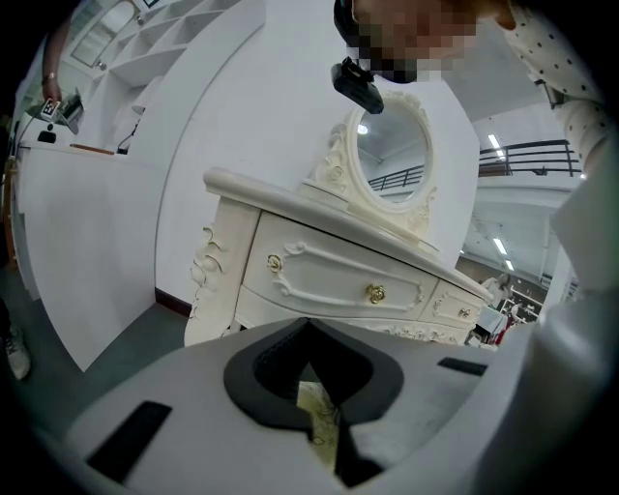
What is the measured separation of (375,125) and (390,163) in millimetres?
205

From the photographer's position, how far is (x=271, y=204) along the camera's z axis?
16.8cm

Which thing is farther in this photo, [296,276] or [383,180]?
[383,180]

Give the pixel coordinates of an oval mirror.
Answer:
(392, 159)

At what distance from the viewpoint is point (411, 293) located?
0.261 metres

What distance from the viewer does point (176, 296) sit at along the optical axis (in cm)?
62.9

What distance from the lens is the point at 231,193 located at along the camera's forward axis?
158 mm

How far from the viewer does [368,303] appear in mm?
230

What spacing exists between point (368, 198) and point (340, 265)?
50.1 cm

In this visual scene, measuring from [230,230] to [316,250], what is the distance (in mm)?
120

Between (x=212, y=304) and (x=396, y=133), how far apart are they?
0.985 meters

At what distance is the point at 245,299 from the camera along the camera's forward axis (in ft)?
0.708

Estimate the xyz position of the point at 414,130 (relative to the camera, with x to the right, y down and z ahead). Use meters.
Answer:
(0.585, -0.651, 0.571)

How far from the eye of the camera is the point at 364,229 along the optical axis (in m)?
0.174

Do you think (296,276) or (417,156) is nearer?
(296,276)

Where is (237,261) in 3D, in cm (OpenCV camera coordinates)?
(-10.3, 2.0, 20.0)

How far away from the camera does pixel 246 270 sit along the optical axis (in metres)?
0.208

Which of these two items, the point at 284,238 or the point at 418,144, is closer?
the point at 284,238
